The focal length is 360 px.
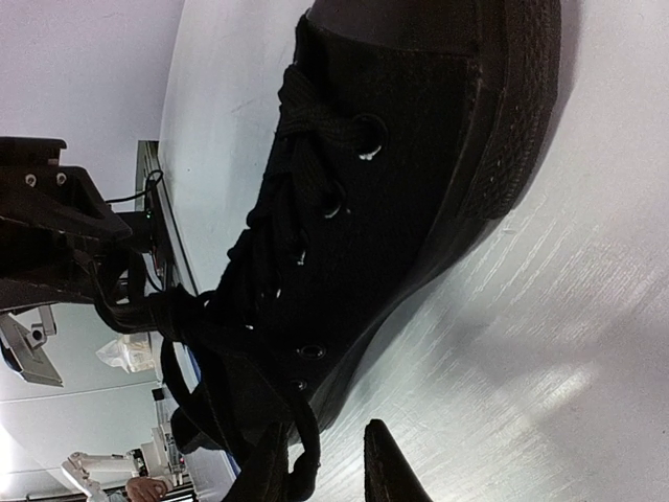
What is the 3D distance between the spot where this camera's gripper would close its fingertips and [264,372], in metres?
0.03

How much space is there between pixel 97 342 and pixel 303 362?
162.5 cm

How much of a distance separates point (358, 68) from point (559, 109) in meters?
0.05

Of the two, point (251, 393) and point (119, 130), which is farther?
point (119, 130)

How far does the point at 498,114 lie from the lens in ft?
0.20

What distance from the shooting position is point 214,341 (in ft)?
0.34

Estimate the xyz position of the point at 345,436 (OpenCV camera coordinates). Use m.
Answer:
(0.009, 0.092, 0.163)

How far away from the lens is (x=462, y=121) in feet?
0.21

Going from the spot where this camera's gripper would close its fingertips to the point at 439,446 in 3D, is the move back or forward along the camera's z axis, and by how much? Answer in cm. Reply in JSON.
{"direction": "forward", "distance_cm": 2.0}

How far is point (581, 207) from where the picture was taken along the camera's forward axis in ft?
0.24

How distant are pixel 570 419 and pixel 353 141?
9.1 cm

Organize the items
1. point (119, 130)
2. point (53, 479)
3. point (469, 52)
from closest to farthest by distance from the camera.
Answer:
point (469, 52)
point (119, 130)
point (53, 479)

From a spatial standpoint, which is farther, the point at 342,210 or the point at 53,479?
the point at 53,479

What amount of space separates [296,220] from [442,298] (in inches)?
2.16

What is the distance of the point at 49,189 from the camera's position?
151 mm

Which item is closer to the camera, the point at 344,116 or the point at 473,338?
the point at 344,116

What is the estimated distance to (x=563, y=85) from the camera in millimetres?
71

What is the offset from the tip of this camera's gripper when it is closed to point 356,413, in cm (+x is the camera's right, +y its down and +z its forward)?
(1.1, 2.3, 6.0)

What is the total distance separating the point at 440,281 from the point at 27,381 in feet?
2.46

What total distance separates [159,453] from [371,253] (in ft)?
3.51

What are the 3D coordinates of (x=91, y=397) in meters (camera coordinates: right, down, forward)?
(-1.226, 0.760, 1.496)

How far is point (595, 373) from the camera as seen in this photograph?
0.228 feet

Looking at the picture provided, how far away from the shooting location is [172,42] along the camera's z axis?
18.33 inches

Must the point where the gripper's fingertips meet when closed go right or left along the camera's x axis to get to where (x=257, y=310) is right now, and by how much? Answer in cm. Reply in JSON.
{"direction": "left", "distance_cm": 2.3}

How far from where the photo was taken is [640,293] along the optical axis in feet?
0.20

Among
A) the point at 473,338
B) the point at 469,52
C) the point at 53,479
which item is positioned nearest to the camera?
the point at 469,52

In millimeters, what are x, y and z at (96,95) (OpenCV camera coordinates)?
(-371, -252, 463)
